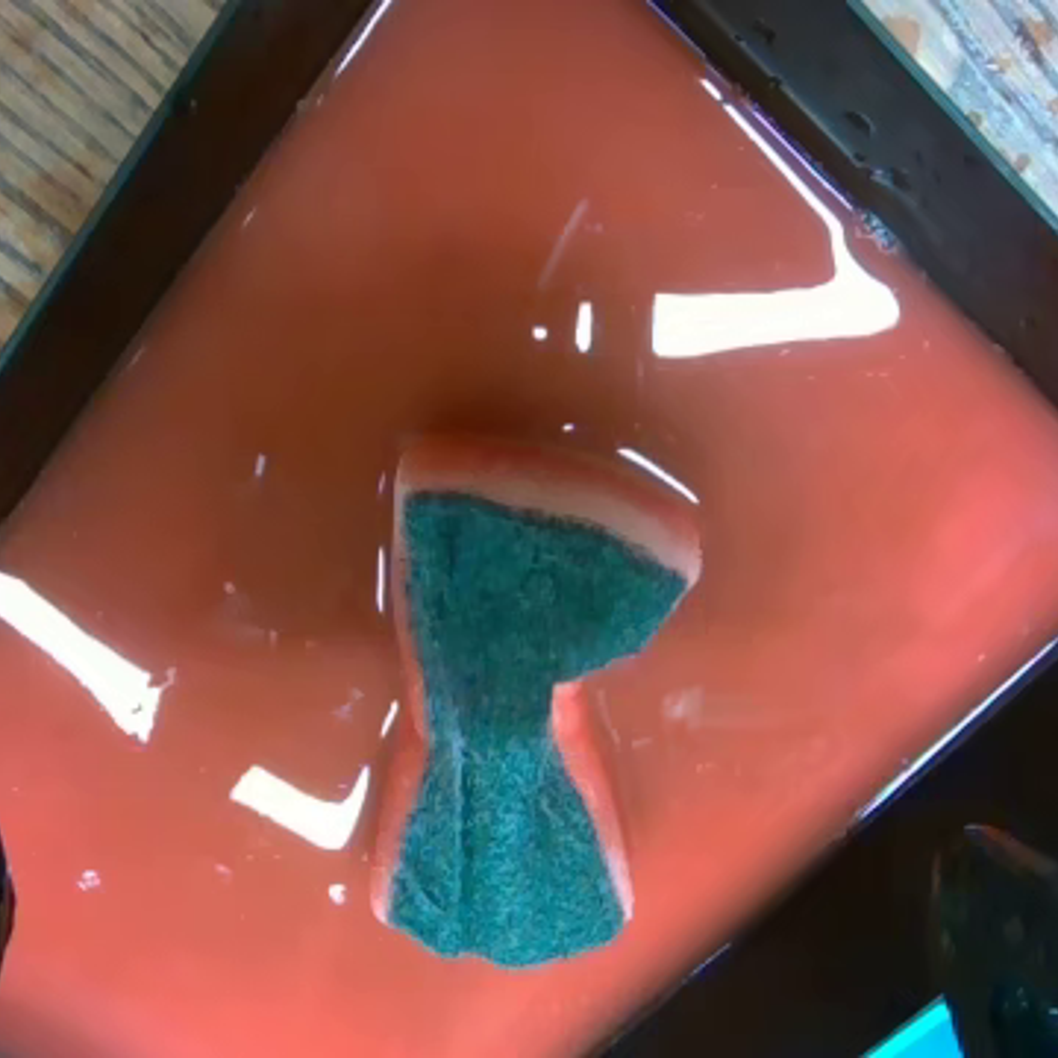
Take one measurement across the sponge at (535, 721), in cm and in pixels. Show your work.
True span ≈ 9.6 cm
Edges: (521, 966), (551, 450)
Span in pixels = sqrt((551 - 521)^2 + (966 - 450)^2) = 517 px
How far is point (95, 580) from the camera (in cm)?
17.7
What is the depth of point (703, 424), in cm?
17.0
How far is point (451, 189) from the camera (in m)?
0.15
